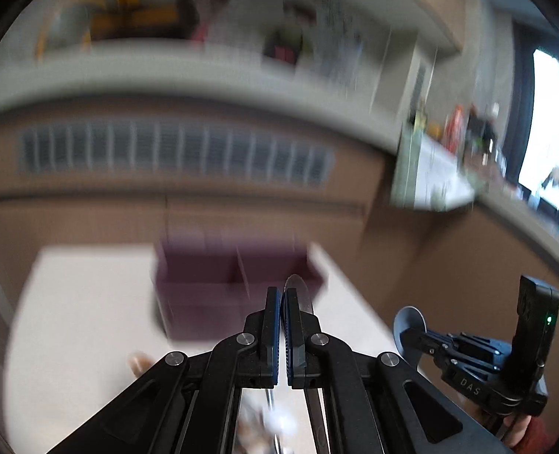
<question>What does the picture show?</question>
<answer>A black gripper reaches over a white surface with a dark purple divided container and some utensils, with a blurry counter behind and a black device held at the right.</answer>
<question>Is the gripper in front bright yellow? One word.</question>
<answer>Black</answer>
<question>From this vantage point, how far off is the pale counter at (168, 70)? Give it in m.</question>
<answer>0.217 m</answer>
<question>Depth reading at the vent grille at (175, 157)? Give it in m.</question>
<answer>0.307 m</answer>
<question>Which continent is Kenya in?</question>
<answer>Kenya is in Africa.</answer>
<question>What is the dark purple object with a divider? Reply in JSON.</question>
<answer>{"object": "divided container"}</answer>
